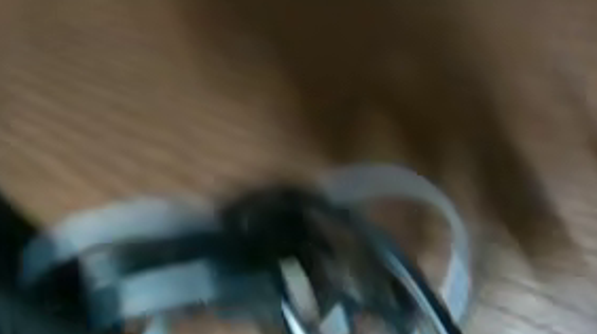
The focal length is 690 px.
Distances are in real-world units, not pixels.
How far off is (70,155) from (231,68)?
96 mm

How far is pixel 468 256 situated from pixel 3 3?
0.26 metres

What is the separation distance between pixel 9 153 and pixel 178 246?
223mm

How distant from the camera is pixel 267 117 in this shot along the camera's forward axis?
0.792 ft

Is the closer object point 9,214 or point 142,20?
point 9,214

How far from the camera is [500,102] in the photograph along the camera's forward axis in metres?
0.20

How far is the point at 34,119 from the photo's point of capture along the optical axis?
31.8 centimetres

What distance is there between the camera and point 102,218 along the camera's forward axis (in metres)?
0.29

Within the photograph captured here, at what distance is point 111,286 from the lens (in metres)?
0.14

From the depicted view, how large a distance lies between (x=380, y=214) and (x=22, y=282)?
0.377ft

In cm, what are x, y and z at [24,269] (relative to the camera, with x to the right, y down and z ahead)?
(-5.5, 2.1, 13.5)

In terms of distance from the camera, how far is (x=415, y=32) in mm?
212

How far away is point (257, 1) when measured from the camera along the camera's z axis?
247 millimetres

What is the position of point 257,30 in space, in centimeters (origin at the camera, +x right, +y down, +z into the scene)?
(-1.5, -4.7, 24.6)

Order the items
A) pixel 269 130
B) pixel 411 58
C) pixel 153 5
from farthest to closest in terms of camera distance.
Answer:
pixel 153 5, pixel 269 130, pixel 411 58

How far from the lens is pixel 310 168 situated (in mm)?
230

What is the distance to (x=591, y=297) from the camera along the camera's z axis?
178 millimetres

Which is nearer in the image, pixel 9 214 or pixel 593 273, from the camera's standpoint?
pixel 9 214

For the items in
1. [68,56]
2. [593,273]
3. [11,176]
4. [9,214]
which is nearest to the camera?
[9,214]

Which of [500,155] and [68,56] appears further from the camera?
[68,56]

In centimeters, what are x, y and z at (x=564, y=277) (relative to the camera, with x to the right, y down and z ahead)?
(7.1, 3.0, 18.3)

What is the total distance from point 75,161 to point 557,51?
0.663 ft

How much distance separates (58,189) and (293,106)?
0.429 ft
